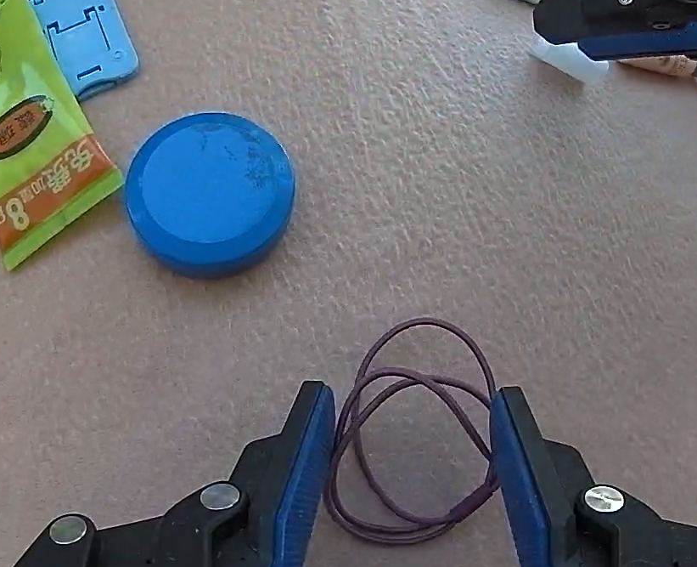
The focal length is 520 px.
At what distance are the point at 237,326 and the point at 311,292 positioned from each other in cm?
2.4

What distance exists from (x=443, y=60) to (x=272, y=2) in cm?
7.4

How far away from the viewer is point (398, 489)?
0.138m

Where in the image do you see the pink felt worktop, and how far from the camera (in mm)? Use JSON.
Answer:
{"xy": [409, 104], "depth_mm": 184}

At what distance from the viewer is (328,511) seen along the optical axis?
13.3 centimetres

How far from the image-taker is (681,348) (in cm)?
17.3

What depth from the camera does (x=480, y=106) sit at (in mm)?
191

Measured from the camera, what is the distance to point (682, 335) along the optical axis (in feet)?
0.575

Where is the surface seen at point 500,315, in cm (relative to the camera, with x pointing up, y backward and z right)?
(-1.1, -16.2, 4.8)

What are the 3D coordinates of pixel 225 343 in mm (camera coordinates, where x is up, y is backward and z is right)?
(-17, -143, -35)

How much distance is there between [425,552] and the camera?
0.133m

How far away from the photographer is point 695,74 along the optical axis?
0.754 feet

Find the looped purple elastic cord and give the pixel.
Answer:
(412, 435)

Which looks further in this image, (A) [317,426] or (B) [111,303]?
(B) [111,303]

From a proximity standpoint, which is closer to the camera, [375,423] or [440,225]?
[375,423]

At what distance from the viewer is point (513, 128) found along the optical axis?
191mm

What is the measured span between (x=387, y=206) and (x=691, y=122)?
18.5 cm

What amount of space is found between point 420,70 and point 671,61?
0.476ft

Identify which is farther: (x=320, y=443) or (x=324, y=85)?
(x=324, y=85)
